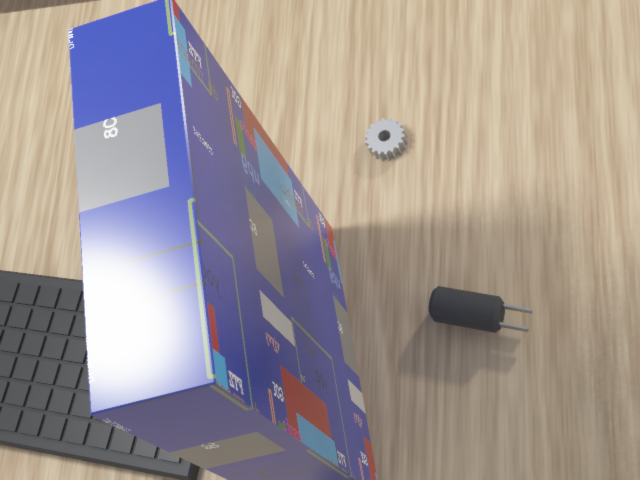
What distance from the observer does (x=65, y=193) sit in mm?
820

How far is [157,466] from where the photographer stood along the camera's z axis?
0.691 meters

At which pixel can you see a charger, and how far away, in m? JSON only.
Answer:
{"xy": [471, 310], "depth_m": 0.657}

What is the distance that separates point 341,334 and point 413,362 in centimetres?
5.5

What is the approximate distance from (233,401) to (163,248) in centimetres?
7.1

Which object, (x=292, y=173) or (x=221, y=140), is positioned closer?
(x=221, y=140)

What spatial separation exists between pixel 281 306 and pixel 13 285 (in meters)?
0.327

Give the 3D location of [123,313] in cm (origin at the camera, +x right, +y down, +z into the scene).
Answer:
(-8.2, 3.1, 42.4)

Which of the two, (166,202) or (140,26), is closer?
(166,202)

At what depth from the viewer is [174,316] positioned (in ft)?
1.367

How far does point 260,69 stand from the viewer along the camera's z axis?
31.98 inches

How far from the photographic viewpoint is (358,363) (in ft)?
2.274

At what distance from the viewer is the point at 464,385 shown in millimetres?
666

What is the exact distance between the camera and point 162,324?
417 millimetres

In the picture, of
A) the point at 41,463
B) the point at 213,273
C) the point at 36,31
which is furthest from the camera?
the point at 36,31

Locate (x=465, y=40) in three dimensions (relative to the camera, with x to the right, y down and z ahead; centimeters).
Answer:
(11.1, -15.2, 76.8)

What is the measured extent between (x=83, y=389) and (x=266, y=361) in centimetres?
29.2

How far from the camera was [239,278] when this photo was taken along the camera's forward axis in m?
0.471
